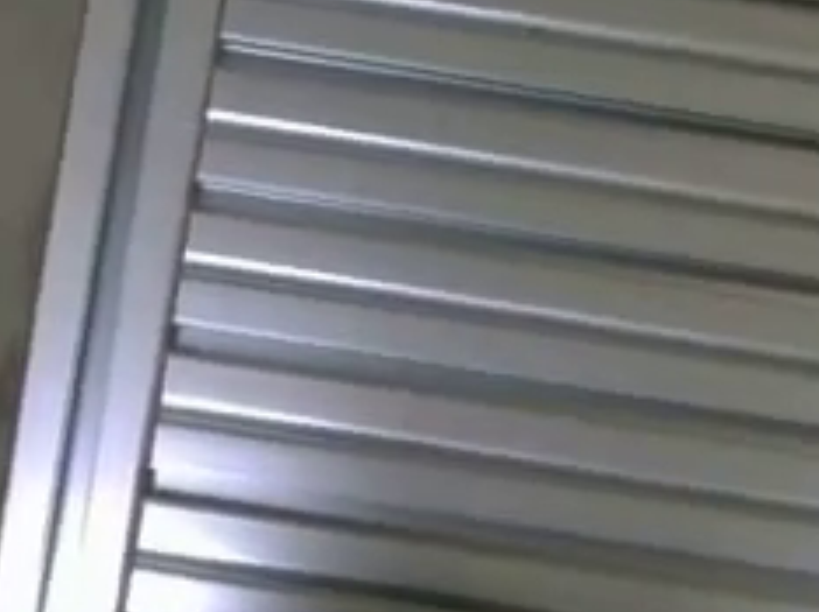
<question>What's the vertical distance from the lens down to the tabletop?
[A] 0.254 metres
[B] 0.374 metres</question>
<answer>[B]</answer>
